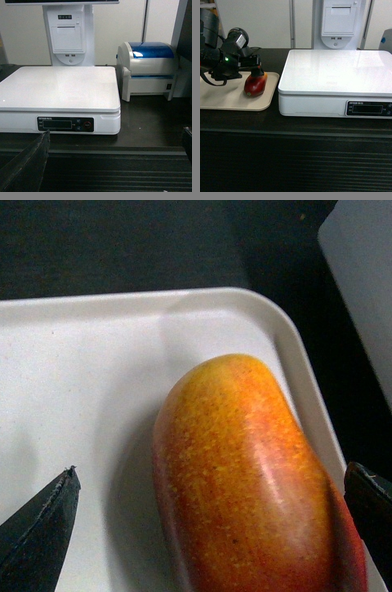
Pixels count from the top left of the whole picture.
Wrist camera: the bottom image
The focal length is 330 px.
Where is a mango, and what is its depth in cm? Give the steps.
Pixel: (255, 444)
Opposite edges: (165, 528), (320, 461)
Size in the image = √((320 − 165)² + (528 − 461)²) = 169 px
Actual size ≈ 5.1 cm
Distance from the camera = focal length × actual size ÷ size in the image = 330 × 5.1 ÷ 169 = 10.0 cm
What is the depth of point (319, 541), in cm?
8.4
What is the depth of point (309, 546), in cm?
8.5
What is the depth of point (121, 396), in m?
0.152
